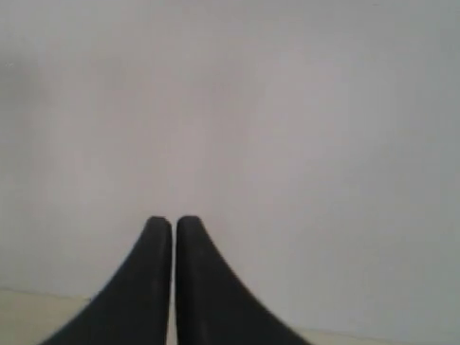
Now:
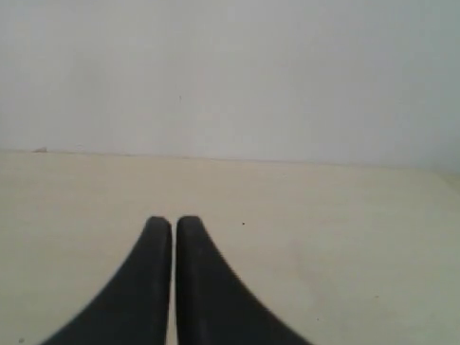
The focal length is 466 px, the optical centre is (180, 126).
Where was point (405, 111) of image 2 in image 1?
[433, 291]
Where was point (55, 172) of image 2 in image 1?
hidden
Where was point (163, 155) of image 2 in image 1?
hidden
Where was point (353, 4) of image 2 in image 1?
[376, 194]
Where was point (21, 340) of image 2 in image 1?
out of view
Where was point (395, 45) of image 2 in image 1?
[418, 232]
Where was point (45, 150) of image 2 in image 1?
hidden
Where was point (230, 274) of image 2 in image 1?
on the gripper
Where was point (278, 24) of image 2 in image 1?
[309, 206]
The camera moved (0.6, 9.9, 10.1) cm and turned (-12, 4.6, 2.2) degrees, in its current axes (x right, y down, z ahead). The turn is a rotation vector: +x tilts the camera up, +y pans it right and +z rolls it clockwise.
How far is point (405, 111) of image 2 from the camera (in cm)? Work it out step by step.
Match in image 1: (433, 291)
Lens distortion: small
Without the rotation = (433, 291) rotated by (12, -4.6, -2.2) degrees = (380, 175)
Shift in y = 175 - 111 = 64 px
Pixels from centre = 175 - 126 = 49 px
Depth = (focal length * move down - pixels from centre * move ahead) / shift = (466 * 9.9 - 49 * 10.1) / 64 = (4613.4 - 494.9) / 64 = 4118.5 / 64 = 64.4 cm
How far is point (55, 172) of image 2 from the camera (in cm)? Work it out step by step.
Match in image 1: hidden, so can't triangulate
Depth by eye ≈ 64.5 cm
